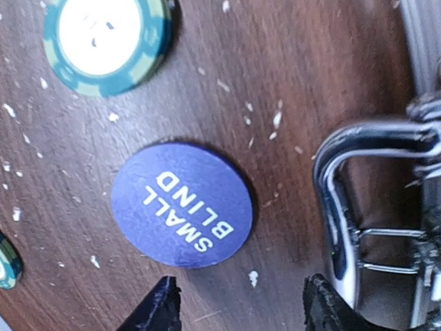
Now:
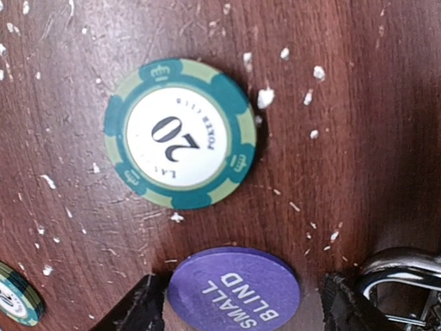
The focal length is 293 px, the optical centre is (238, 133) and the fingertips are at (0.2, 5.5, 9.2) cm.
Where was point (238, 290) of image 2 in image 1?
[178, 195]
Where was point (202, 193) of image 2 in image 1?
[124, 74]
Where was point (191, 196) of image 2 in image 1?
[115, 80]
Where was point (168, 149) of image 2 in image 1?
[91, 38]
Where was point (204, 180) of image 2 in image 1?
[125, 62]
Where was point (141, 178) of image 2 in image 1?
[73, 72]
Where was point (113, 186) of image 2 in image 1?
[58, 98]
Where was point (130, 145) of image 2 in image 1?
[62, 43]
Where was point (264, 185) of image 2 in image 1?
[187, 65]
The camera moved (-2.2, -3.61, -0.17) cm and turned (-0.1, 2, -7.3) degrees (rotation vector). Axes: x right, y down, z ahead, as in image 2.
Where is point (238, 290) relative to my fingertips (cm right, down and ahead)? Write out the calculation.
In image 1: (178, 195)
Lens distortion: too large to triangulate
Depth by eye ≈ 8.8 cm
Right of the camera ≈ 0.0 cm
Down from the camera ≈ 5.2 cm
Offset = (right, down, depth) - fingertips = (0.0, 5.2, 8.8) - (0.2, 5.5, 9.2) = (-0.2, -0.3, -0.4) cm
Between the fingers? yes
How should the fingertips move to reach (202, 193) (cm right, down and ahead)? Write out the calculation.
In image 1: (124, 74)
Lens distortion: significant, but it mostly cancels in the depth
Without the rotation = (124, 74) rotated by (0.1, -2, 7.3) degrees = (121, 58)
Parallax in y = 58 - 193 = -135 px
Pixels from centre = 58 - 133 = -75 px
Depth = (focal length * move down - pixels from centre * move ahead) / parallax = (293 * (-3.61) - (-75) * (-0.17)) / (-135) = (-1057.73 - 12.75) / (-135) = -1070.48 / (-135) = 7.9 cm
Right of the camera = (x - centre x) * depth / focal length = (202 - 238) * 7.9 / 293 = -1.0 cm
Down from the camera = (y - centre y) * depth / focal length = (193 - 133) * 7.9 / 293 = 1.6 cm
Offset = (right, down, depth) - fingertips = (-1.0, 1.6, 7.9) - (0.2, 5.5, 9.2) = (-1.2, -3.9, -1.3) cm
Between the fingers? no
